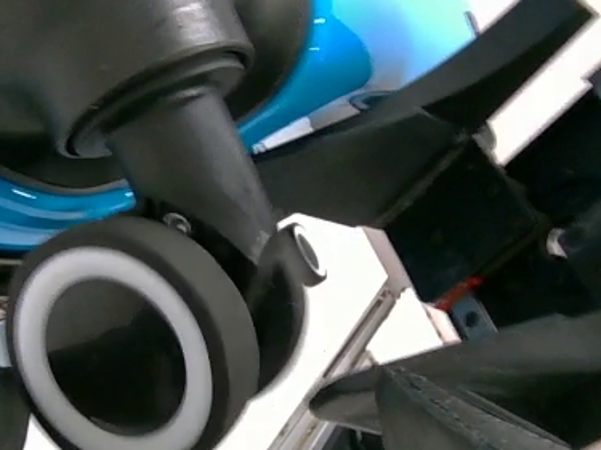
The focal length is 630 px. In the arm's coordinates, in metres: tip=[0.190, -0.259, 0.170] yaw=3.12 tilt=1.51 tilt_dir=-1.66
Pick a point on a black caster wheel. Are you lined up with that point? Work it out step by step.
Black caster wheel: pixel (133, 340)
Spot straight below the gripper: (201, 378)
Offset right in the image ~ -0.028 m
Offset up in the image ~ -0.006 m (as if seen from straight overhead; perspective puts the point's pixel above the landing spot)
Image right, in the arm's axes = (cos(yaw), sin(yaw)) = (cos(3.12), sin(3.12)) = (-1.000, 0.022)
Image up, in the arm's axes = (-sin(yaw), cos(yaw)) = (-0.022, -1.000)
Move = offset right * image right + offset up * image up = -0.028 * (-1.000, 0.022) + (-0.006) * (-0.022, -1.000) = (0.028, 0.005) m
Goal = tip + move = (0.190, -0.259) + (0.028, 0.005) = (0.218, -0.254) m
Length of the move = sqrt(0.028**2 + 0.005**2) = 0.028 m
Lined up (within 0.02 m)? 0.028 >= 0.02, so no
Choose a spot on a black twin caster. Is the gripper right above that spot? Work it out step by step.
Black twin caster: pixel (84, 53)
Spot straight below the gripper: (201, 378)
Offset right in the image ~ -0.060 m
Offset up in the image ~ 0.037 m
Image right, in the arm's axes = (cos(yaw), sin(yaw)) = (cos(3.12), sin(3.12)) = (-1.000, 0.022)
Image up, in the arm's axes = (-sin(yaw), cos(yaw)) = (-0.022, -1.000)
Move = offset right * image right + offset up * image up = -0.060 * (-1.000, 0.022) + 0.037 * (-0.022, -1.000) = (0.059, -0.038) m
Goal = tip + move = (0.190, -0.259) + (0.059, -0.038) = (0.249, -0.297) m
Length of the move = sqrt(0.059**2 + (-0.038)**2) = 0.070 m
Lined up (within 0.02 m)? 0.070 >= 0.02, so no
